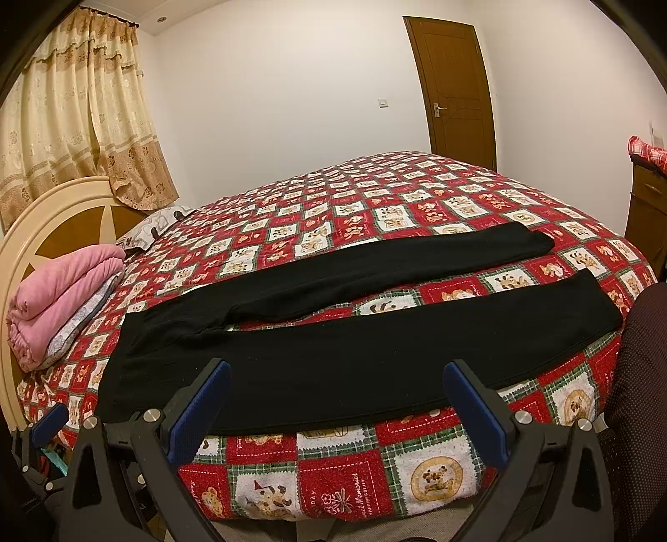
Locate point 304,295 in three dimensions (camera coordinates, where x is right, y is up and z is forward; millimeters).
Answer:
(-45, -12, 369)

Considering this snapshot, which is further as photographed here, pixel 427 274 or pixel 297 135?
pixel 297 135

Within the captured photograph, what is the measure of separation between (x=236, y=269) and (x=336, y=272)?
0.841ft

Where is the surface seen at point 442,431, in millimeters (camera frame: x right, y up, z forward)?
(101, -137, 200)

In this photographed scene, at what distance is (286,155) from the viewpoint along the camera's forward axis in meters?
2.10

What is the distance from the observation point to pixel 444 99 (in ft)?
6.22

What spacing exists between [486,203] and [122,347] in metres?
0.87

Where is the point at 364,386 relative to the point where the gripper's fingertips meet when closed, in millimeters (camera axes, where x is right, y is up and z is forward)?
(27, -64, 117)

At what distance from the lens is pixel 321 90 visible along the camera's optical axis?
1815 millimetres

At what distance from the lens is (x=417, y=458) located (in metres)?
0.19

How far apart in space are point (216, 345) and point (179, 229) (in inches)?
40.26

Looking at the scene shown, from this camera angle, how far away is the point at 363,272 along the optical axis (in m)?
0.39

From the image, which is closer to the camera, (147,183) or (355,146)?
(147,183)

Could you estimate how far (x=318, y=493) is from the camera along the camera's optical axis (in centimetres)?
17.8

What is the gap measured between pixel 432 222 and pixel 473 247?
0.15 meters

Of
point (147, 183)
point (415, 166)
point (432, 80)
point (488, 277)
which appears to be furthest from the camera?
point (432, 80)

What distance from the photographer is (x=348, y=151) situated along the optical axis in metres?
2.16

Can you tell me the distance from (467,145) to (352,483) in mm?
2963

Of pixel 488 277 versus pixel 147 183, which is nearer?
pixel 488 277

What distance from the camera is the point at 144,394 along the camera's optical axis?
268 mm

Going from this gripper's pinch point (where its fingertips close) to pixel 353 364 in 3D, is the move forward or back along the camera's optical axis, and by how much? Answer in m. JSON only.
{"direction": "forward", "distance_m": 0.137}

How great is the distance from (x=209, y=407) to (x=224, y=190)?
251.9cm

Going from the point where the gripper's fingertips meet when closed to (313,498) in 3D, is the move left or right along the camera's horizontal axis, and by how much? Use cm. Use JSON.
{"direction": "left", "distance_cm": 2.2}

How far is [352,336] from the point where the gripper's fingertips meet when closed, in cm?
16.7

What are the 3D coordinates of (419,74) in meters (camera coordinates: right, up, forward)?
(0.805, 2.069, 1.757)

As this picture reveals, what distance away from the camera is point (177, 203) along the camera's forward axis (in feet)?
6.46

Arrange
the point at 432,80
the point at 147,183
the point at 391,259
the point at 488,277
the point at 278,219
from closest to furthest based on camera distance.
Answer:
the point at 488,277 < the point at 391,259 < the point at 278,219 < the point at 147,183 < the point at 432,80
